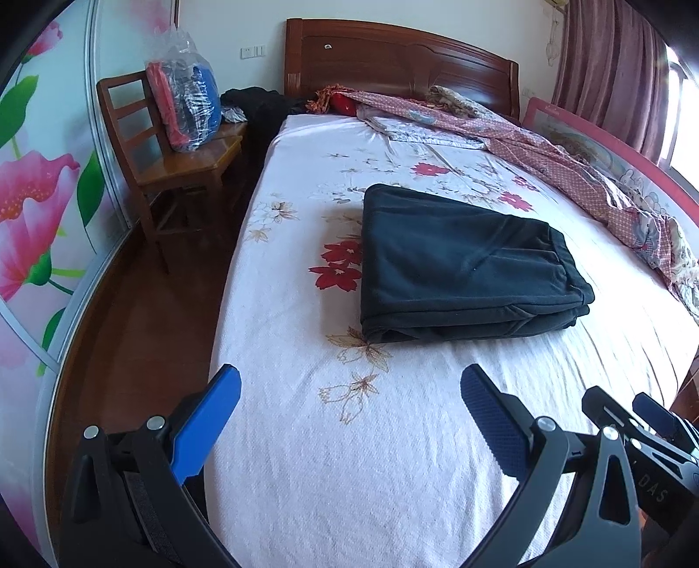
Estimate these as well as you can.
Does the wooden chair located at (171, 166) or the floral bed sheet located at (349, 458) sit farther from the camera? the wooden chair
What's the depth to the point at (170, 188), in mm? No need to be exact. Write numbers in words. six hundred ninety-seven millimetres
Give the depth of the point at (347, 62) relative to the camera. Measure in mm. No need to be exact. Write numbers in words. one thousand two hundred thirty-three millimetres
